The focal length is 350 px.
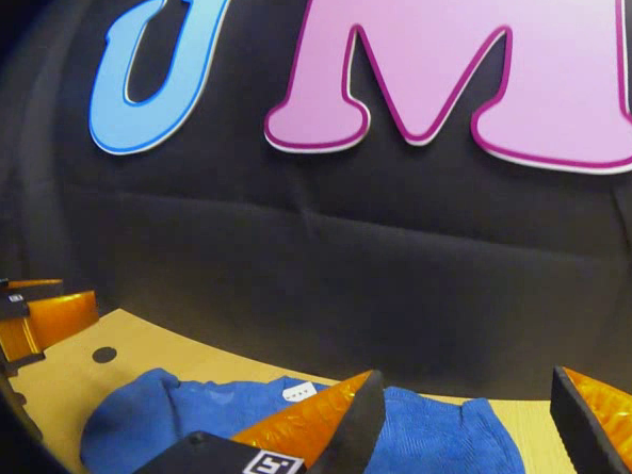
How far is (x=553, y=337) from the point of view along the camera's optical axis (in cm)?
26.9

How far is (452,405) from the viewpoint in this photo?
34.2 cm

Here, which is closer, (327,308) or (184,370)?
(327,308)

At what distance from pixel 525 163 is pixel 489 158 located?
0.101ft

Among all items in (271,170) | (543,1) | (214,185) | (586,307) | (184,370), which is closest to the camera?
(543,1)

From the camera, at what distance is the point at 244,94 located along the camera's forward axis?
336 mm

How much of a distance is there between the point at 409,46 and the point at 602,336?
0.377 metres

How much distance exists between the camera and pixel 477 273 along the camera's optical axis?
11.16 inches

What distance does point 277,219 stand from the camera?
0.362 metres

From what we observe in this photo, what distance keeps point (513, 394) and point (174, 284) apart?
498 millimetres

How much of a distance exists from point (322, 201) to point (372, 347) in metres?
0.192

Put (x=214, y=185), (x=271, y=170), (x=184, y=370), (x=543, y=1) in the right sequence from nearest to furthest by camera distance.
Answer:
1. (x=543, y=1)
2. (x=271, y=170)
3. (x=214, y=185)
4. (x=184, y=370)

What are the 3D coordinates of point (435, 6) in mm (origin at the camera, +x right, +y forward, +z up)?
(75, 223, 230)

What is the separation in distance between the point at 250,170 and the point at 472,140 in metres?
0.225

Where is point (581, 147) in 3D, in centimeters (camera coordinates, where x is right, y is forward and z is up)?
(20.2, 20.2, 8.7)

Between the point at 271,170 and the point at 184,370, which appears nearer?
the point at 271,170

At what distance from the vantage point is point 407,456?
0.859 feet

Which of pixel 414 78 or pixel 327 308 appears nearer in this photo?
pixel 414 78

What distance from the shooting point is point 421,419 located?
1.048 feet

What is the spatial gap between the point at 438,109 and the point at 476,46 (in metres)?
0.072

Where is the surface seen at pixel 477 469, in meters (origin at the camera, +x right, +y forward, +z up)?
(0.119, 0.220, -0.246)

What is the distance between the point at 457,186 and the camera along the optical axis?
26.6 cm

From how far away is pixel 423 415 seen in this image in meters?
0.326
